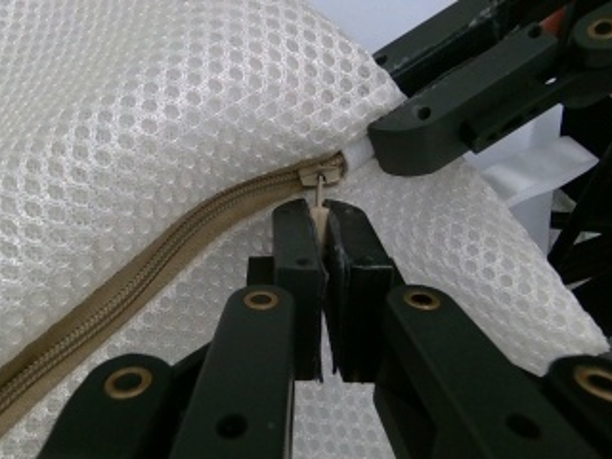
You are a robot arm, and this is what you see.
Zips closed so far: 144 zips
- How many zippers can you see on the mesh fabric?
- Just one
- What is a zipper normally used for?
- Opening and closing fabric items
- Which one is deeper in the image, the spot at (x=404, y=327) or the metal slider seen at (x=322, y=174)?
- I'd go with the metal slider seen at (x=322, y=174).
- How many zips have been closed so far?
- So far, 144 zips have been closed.
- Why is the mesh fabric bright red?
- The mesh fabric isn't red; it's white.
